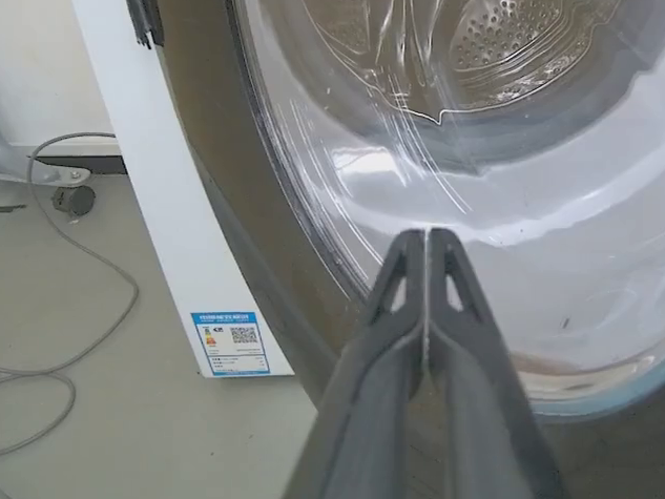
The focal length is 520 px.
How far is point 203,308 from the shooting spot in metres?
0.593

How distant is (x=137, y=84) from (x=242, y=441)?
40.9 centimetres

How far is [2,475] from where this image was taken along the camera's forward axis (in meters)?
0.649

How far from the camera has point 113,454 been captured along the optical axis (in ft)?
2.135

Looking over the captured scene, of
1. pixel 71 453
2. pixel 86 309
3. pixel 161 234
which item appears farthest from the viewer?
pixel 86 309

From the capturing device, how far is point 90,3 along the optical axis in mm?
395

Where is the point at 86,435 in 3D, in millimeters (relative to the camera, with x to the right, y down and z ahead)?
(-282, 216, 674)

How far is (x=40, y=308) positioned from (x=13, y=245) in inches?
7.95

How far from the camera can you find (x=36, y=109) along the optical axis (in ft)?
3.460

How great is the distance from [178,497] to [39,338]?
0.352 m

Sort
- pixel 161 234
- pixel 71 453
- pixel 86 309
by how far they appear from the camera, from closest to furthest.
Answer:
pixel 161 234, pixel 71 453, pixel 86 309

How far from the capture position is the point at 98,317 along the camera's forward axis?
2.711 ft

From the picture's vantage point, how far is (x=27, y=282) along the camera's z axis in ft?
2.986

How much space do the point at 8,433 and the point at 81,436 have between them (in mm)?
90

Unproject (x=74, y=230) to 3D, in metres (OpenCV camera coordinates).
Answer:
(-0.451, -0.036, 1.006)

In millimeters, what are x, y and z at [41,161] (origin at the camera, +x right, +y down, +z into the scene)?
(-564, -176, 1113)

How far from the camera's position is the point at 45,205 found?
107.5 cm

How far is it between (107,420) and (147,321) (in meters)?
0.156

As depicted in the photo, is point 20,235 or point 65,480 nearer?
point 65,480

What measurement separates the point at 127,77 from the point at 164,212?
13.2cm

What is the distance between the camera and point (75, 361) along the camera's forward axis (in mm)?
766

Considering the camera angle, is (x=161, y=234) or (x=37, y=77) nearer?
(x=161, y=234)
